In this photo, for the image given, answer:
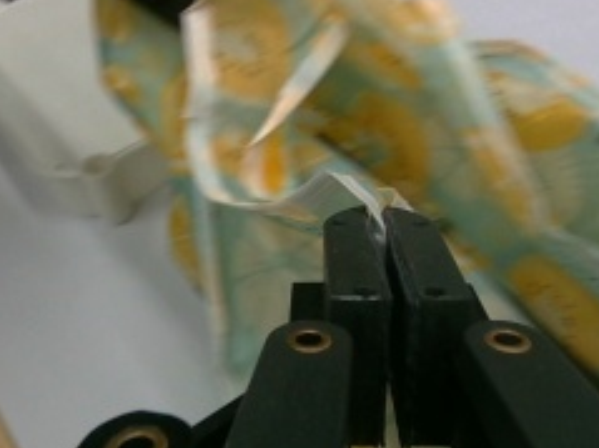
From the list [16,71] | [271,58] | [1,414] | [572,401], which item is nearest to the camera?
[572,401]

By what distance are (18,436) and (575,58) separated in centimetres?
38.6

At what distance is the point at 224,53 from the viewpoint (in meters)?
0.170

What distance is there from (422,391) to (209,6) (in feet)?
0.474

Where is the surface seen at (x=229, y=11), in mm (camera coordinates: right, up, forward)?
(-22, 68, 174)

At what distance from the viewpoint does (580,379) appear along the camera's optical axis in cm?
6.0

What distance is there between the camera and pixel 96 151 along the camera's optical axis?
0.317 m

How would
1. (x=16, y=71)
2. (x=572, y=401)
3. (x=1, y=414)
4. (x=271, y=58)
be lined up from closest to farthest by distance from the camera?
1. (x=572, y=401)
2. (x=271, y=58)
3. (x=1, y=414)
4. (x=16, y=71)

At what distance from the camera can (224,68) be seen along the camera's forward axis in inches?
6.61

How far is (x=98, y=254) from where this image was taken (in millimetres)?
272

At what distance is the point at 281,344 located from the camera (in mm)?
70

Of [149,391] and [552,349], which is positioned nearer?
[552,349]

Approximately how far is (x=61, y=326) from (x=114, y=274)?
3.2 centimetres

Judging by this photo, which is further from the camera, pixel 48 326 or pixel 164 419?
pixel 48 326

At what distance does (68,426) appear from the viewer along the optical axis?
0.216 m

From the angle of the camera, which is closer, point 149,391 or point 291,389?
point 291,389

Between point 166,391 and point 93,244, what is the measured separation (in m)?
0.092

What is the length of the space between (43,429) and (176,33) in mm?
158

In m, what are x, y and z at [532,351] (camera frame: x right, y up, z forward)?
(0.029, -0.016, 0.066)

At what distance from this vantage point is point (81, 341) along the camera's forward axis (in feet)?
0.793

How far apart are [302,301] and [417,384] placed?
2.4 cm

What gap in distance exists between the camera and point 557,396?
0.188 feet

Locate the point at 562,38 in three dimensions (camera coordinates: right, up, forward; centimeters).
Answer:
(19.0, 13.4, 38.0)
